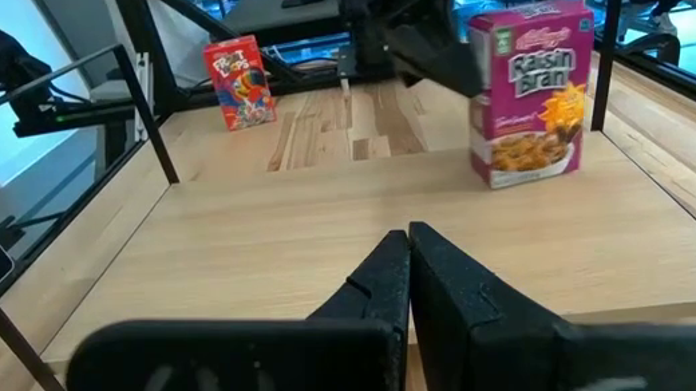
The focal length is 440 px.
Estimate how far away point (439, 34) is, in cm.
30.2
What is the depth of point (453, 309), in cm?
6.6
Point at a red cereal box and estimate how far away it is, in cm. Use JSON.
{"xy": [232, 56], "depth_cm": 60.0}
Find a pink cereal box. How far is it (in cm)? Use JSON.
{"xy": [533, 39], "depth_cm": 28.5}
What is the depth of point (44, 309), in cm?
35.6
